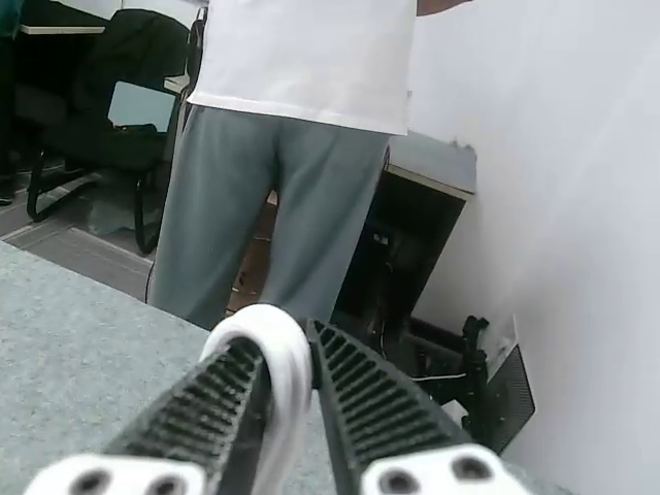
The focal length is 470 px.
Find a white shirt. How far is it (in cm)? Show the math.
Position in the image: (320, 61)
Edges: (204, 51), (407, 67)
Apparent span = sqrt((407 - 204)^2 + (67 - 51)^2) = 204 px
Actual span ≈ 34.3 cm
Depth = focal length * actual span / apparent span = 470 * 34.3 / 204 = 79.0 cm
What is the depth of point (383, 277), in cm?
166.7
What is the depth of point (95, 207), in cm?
185.1
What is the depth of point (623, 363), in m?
0.921
